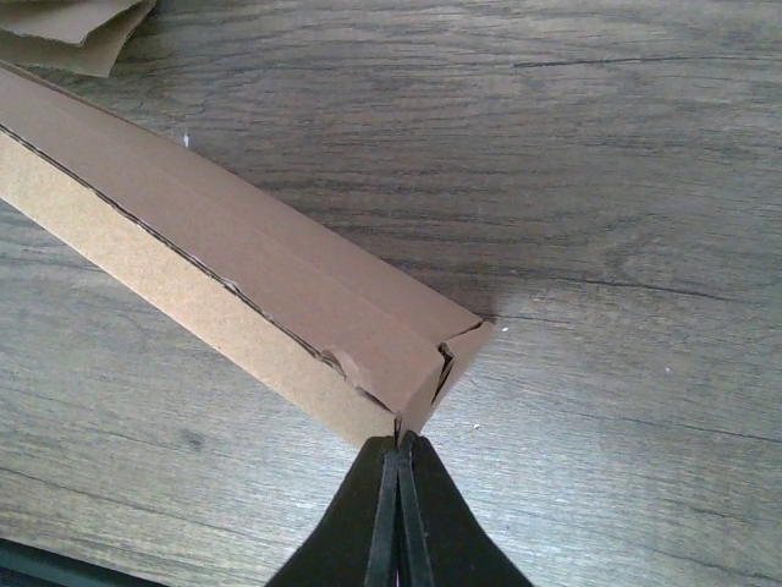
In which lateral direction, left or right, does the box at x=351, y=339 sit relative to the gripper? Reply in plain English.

Confirmed: left.

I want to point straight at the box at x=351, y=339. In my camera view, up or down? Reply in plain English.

Up.

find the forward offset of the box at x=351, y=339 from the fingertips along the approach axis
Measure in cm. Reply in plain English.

The box at x=351, y=339 is 2.7 centimetres ahead.

